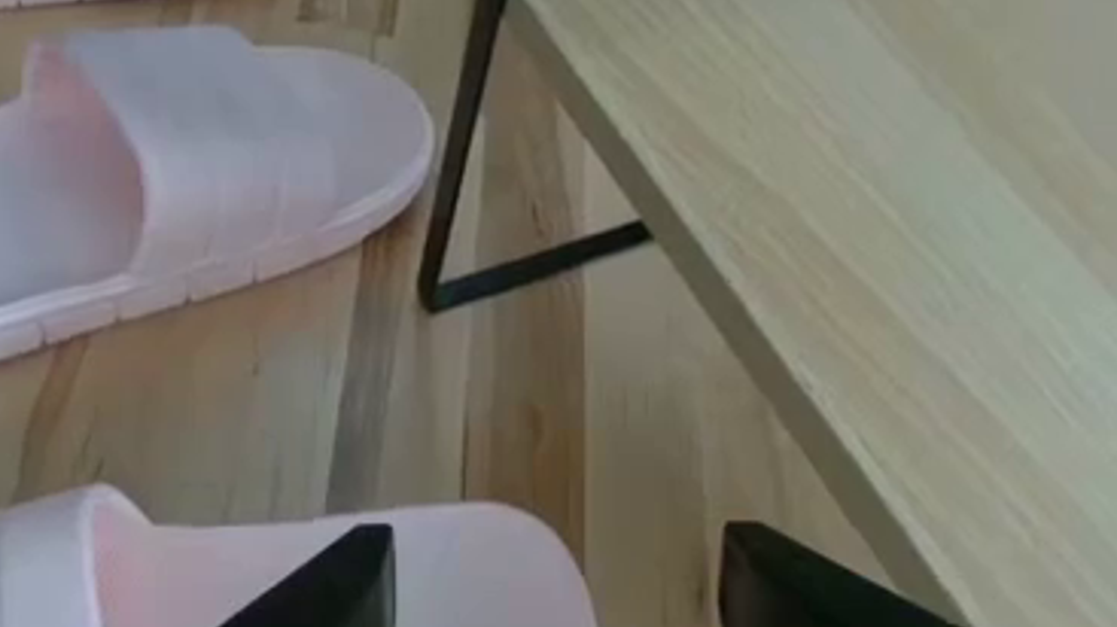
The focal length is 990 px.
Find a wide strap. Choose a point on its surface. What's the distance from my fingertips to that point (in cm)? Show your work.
Where the fingertips would meet: pixel (575, 562), depth ≈ 10.9 cm
Wide strap: pixel (211, 117), depth ≈ 32.4 cm
Ahead = object depth − fingertip depth = 32.4 − 10.9 = 21.5 cm
Right of the fingertips ≈ -9.9 cm
Down from the fingertips ≈ -11.0 cm
Distance = √(ahead² + right² + down²) = √(21.5² + (-9.9)² + (-11.0)²) = 26.1 cm
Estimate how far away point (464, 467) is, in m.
0.342
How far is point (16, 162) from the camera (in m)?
0.340
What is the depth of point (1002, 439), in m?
0.202
